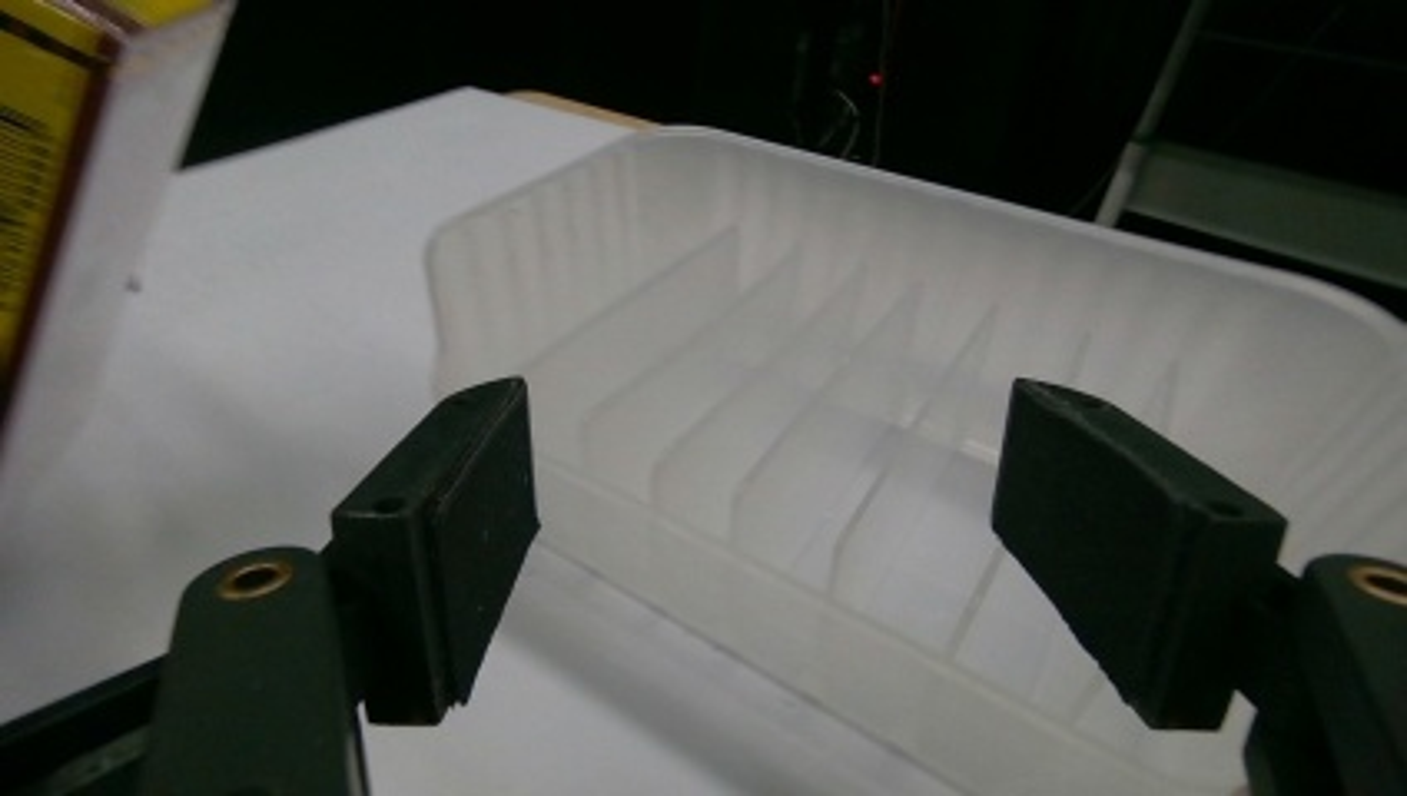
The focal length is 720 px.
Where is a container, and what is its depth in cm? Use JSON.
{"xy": [768, 313], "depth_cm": 25.3}
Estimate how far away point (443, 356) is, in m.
0.218
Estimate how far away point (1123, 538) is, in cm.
7.7
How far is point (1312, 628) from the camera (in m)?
0.061
